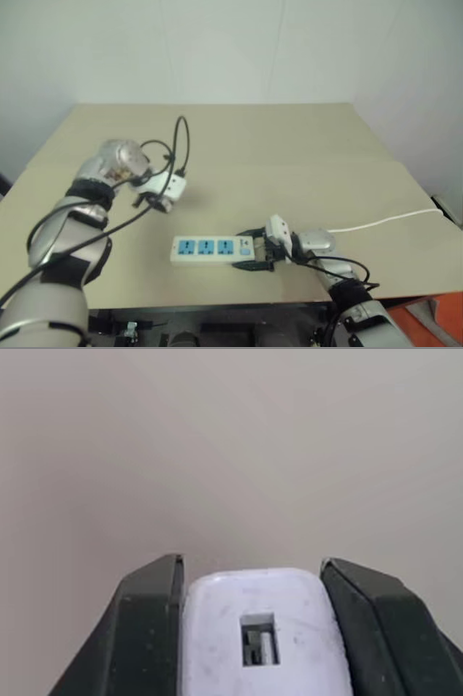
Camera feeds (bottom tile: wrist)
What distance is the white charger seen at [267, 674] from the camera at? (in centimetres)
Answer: 7.6 cm
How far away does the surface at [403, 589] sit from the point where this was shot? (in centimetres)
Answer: 8.3 cm
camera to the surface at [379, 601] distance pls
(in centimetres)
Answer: 7.9 cm
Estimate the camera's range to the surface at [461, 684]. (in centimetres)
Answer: 6.7 cm
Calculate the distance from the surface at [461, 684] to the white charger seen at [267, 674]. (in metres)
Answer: 0.022 m
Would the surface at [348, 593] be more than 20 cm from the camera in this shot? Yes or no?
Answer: no
